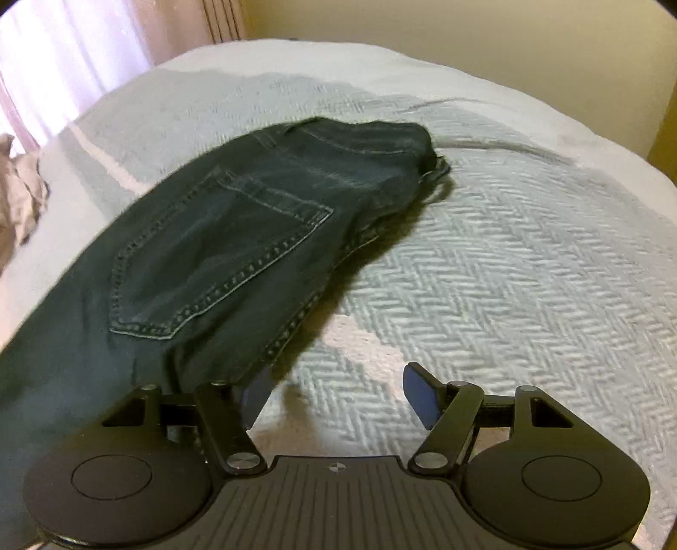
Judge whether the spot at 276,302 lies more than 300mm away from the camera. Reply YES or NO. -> NO
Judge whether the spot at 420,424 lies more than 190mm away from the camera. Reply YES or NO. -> NO
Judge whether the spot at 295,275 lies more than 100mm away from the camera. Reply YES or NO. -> YES
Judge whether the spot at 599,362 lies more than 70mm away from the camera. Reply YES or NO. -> YES
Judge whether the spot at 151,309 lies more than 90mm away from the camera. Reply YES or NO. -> YES
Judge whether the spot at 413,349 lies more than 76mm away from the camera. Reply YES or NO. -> YES
